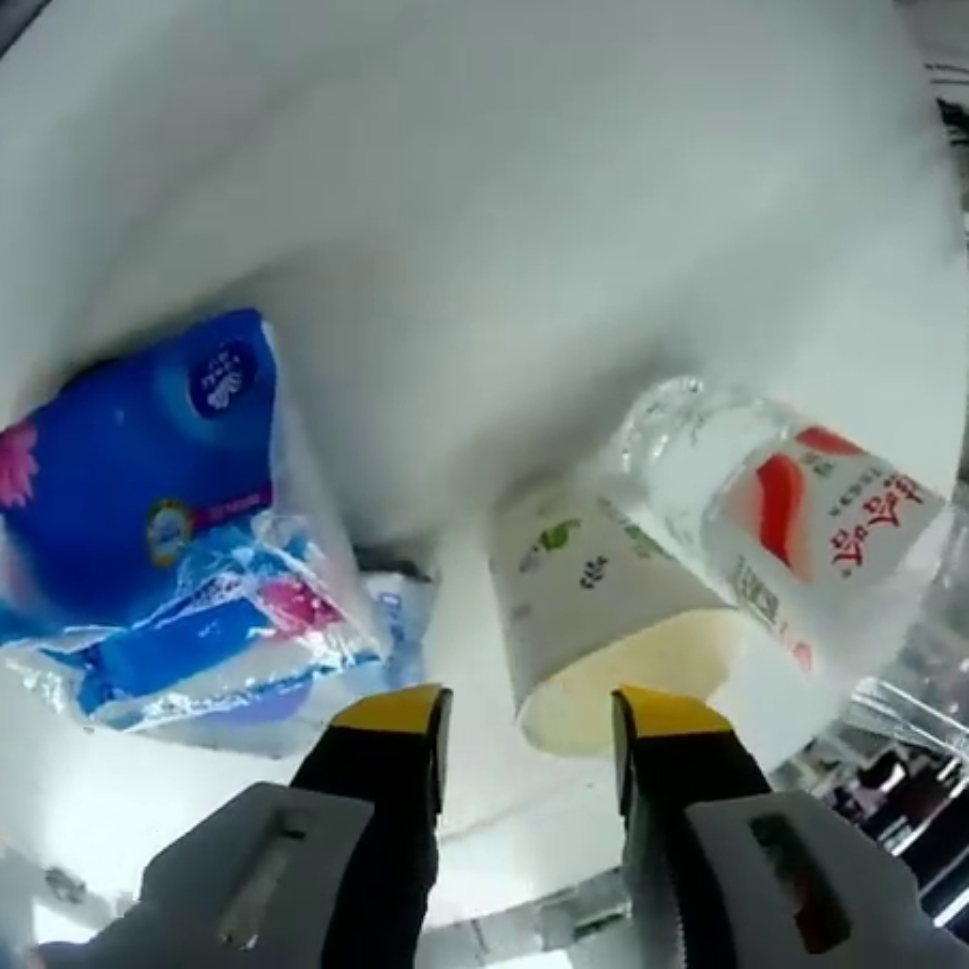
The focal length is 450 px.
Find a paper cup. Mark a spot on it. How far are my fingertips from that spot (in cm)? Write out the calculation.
Where the fingertips would meet: at (560, 659), depth ≈ 12.8 cm
Paper cup: at (602, 614), depth ≈ 10.0 cm
Ahead = object depth - fingertip depth = 10.0 - 12.8 = -2.8 cm
Right of the fingertips ≈ 0.7 cm
Down from the fingertips ≈ -2.3 cm
Straight-line distance = √(ahead² + right² + down²) = √((-2.8)² + 0.7² + (-2.3)²) = 3.7 cm
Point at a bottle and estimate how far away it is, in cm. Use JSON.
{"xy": [865, 572], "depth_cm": 7.3}
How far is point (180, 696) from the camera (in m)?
0.105
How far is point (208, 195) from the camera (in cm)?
8.8
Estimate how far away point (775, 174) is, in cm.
13.5
